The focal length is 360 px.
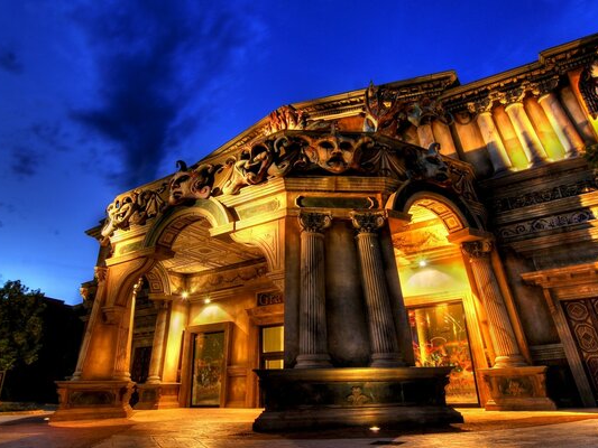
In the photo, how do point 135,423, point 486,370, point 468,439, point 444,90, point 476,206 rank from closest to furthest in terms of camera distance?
point 468,439 → point 135,423 → point 486,370 → point 476,206 → point 444,90

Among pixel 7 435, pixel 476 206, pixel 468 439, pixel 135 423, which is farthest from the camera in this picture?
pixel 476 206

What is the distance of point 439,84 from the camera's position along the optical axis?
13.3m

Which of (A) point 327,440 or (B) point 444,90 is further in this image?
(B) point 444,90

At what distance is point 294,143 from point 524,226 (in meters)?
6.79

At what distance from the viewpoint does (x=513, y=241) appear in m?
9.85

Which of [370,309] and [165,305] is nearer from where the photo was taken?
[370,309]

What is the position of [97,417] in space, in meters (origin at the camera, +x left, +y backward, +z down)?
(4.82, -8.68, 4.62)

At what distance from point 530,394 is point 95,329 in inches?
418

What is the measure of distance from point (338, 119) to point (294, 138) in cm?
652

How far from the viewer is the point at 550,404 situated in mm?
7630

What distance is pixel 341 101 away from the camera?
14.4 m

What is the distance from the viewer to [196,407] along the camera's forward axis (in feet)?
42.0

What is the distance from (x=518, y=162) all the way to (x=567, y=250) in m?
3.14

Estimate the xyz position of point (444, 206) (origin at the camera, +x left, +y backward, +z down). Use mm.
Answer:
(-3741, -9217, -447)

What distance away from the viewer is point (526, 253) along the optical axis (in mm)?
9652

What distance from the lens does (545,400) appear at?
7.70 metres

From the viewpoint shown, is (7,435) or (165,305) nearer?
(7,435)

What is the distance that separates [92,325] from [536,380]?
10.9 meters

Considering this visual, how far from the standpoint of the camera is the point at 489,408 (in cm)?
820

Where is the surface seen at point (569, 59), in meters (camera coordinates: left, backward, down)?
(-8.49, -11.24, -5.16)

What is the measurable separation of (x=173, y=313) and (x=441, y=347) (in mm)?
9771

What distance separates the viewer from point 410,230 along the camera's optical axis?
11010mm
